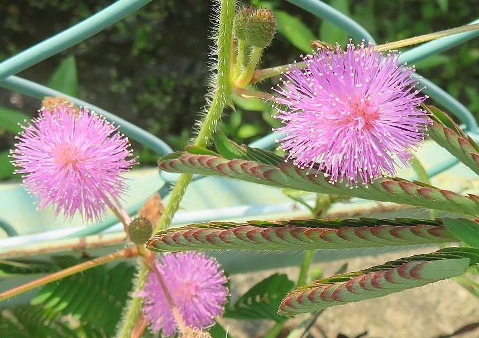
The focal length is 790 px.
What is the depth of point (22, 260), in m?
0.14
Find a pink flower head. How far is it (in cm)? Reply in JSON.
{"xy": [350, 113], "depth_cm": 9.8}
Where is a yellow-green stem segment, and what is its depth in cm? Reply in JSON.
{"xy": [249, 68], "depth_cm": 10.9}
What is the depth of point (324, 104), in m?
0.10
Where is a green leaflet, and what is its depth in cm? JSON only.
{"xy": [301, 236], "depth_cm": 9.8}
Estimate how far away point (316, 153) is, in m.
0.10
